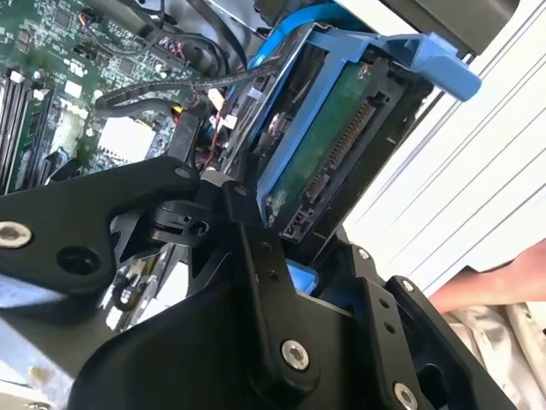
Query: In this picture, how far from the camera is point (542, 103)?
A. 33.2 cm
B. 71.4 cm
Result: A
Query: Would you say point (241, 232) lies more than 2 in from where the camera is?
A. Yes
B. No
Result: A
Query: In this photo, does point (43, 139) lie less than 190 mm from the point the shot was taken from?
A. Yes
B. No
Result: B
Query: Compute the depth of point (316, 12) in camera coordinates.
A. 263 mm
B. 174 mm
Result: B
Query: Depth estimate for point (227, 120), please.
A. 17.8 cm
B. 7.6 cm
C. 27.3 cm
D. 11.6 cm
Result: C
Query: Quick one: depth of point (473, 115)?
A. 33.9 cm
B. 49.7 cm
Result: A
